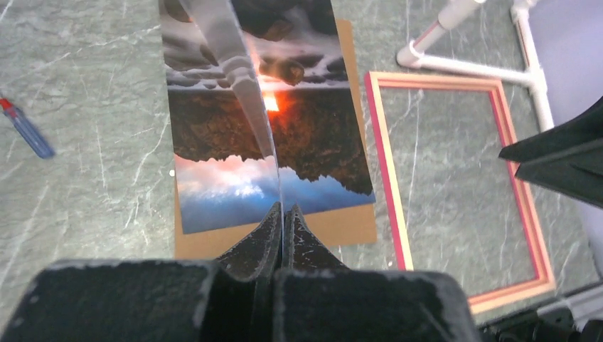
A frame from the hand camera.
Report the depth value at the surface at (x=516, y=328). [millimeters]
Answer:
544 mm
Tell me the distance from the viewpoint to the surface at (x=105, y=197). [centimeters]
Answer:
38.6 cm
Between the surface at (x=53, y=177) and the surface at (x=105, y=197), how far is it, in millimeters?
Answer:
63 mm
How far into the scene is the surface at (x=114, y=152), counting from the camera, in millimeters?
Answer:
400 mm
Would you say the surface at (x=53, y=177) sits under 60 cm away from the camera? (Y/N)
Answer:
Y
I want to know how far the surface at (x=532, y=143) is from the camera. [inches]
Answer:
12.6 in
